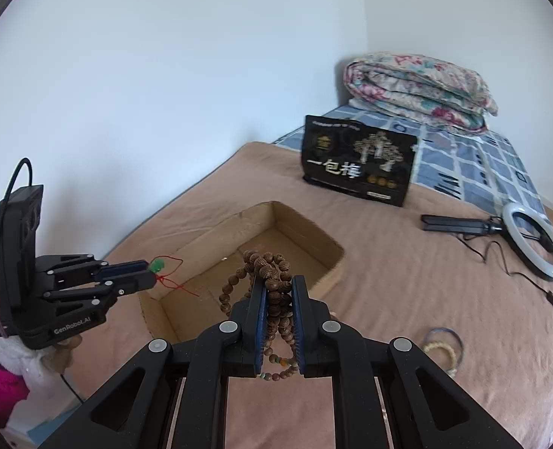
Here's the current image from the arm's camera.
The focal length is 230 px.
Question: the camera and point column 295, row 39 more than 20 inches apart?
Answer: yep

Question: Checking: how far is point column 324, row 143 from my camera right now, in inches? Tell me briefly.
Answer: Roughly 17.4 inches from the viewpoint.

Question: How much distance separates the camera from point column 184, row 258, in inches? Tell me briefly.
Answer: 12.9 inches or so.

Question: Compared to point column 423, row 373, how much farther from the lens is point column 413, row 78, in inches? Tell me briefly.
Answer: Roughly 26.1 inches farther from the camera.

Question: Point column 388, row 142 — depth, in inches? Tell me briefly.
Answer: Maybe 14.7 inches.

